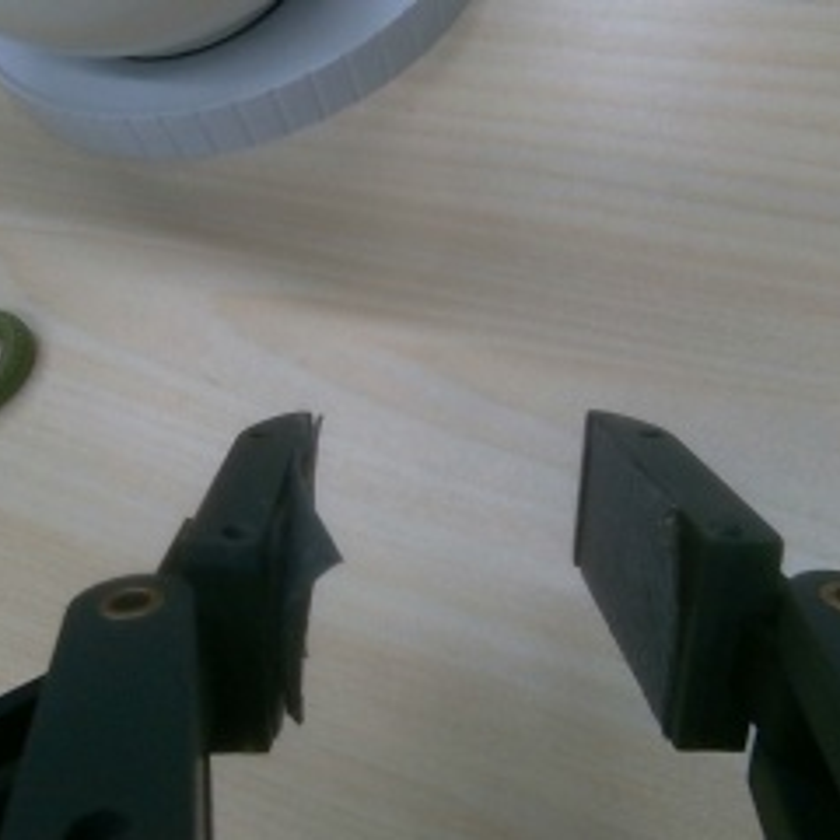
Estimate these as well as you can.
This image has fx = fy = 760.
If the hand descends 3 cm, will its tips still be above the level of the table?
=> Yes.
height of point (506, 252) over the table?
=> 0.0 cm.
